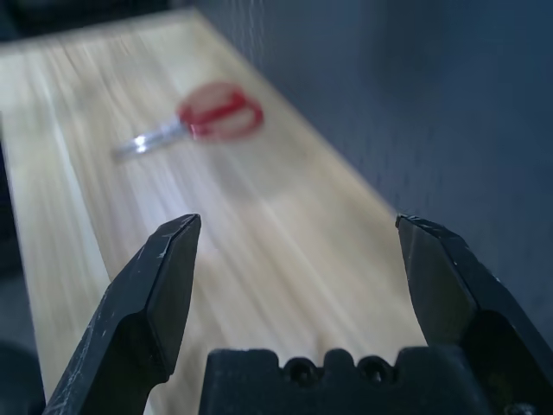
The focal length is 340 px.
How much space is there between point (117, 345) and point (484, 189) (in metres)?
0.223

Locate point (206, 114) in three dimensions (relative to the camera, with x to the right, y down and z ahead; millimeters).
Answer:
(-75, -102, 382)

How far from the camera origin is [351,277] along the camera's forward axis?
258 millimetres

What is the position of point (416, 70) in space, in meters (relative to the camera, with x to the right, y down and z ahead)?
(0.096, -0.090, 0.226)

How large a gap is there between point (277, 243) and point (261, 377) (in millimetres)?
218

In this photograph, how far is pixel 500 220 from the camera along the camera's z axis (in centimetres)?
21.1

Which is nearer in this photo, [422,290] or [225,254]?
[422,290]

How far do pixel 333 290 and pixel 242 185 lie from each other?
5.04 inches

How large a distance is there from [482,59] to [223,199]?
213 mm

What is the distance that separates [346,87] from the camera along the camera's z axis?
0.290 m

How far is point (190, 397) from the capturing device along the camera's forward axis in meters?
0.201

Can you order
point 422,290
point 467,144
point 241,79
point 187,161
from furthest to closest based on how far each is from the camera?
point 241,79, point 187,161, point 467,144, point 422,290

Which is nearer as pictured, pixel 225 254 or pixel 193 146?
pixel 225 254

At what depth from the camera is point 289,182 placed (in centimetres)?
32.2

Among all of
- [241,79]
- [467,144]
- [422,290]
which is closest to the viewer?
[422,290]

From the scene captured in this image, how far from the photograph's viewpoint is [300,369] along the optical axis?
62 millimetres

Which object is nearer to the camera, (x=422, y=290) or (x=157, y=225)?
(x=422, y=290)

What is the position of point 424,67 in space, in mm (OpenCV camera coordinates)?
(99, -89, 220)

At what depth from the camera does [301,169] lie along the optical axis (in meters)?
0.334

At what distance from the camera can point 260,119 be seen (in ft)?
1.261

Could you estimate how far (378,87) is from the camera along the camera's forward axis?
0.261 m

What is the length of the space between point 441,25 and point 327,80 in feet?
0.395

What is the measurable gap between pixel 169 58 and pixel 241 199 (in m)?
0.274
